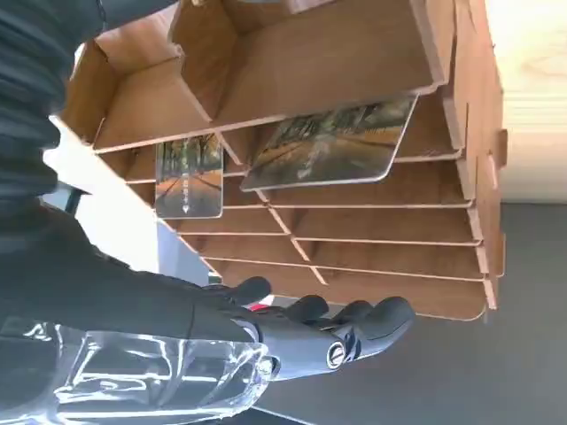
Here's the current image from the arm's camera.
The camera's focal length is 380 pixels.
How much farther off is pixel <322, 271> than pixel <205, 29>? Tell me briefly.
Around 7.1 cm deeper.
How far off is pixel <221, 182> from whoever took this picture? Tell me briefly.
Estimated at 19.0 cm.
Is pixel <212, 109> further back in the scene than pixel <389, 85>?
yes
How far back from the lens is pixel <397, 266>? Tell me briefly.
19.9 cm, roughly.
